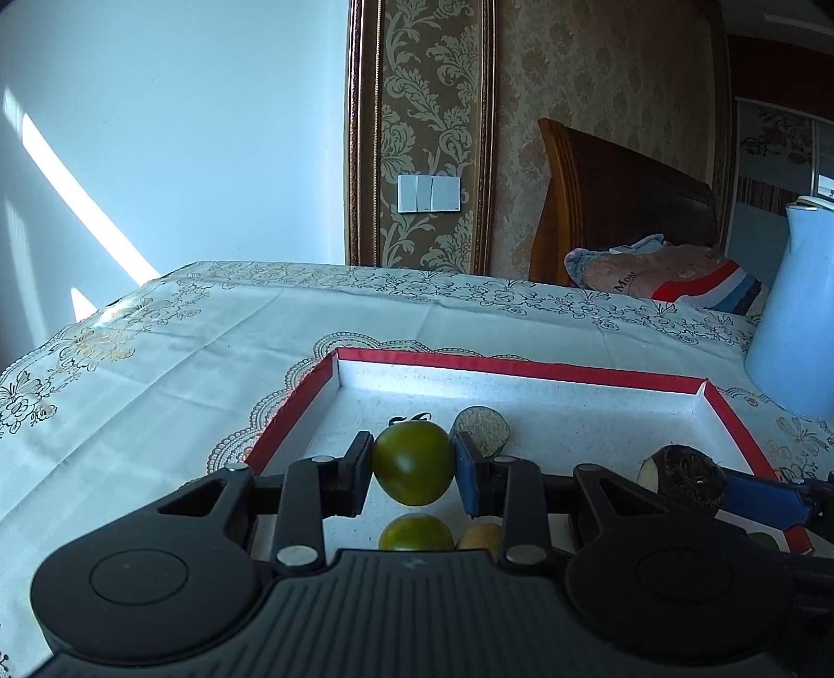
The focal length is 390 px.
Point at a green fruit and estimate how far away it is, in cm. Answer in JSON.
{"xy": [412, 457], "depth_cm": 13.6}
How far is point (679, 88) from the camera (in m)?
1.400
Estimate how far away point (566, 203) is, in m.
1.051
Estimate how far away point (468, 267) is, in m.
1.050
